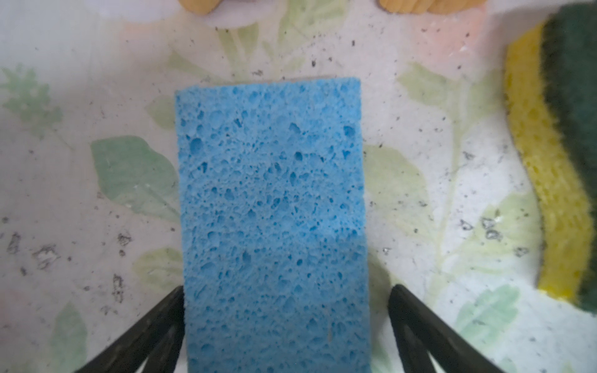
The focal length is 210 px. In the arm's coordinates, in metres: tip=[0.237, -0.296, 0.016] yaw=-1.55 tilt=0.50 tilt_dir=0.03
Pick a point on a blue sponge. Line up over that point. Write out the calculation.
Blue sponge: pixel (272, 214)
Spot straight below the gripper: (289, 301)
Offset right in the picture ≈ -0.007 m
Offset up in the picture ≈ 0.037 m
Picture right, in the arm's axes = (cos(yaw), sin(yaw)) = (cos(-1.55), sin(-1.55)) = (0.021, -1.000)
Picture up, in the arm's axes = (-sin(yaw), cos(yaw)) = (1.000, 0.021)
Move = offset right × picture right + offset up × picture up = -0.007 × (0.021, -1.000) + 0.037 × (1.000, 0.021) = (0.037, 0.008) m
Target = tip + move = (0.237, -0.296) + (0.037, 0.008) = (0.274, -0.288) m
Distance to move = √(0.037² + 0.008²) = 0.038 m
Lined up before moving (within 0.02 m)? 0.038 ≥ 0.02, so no
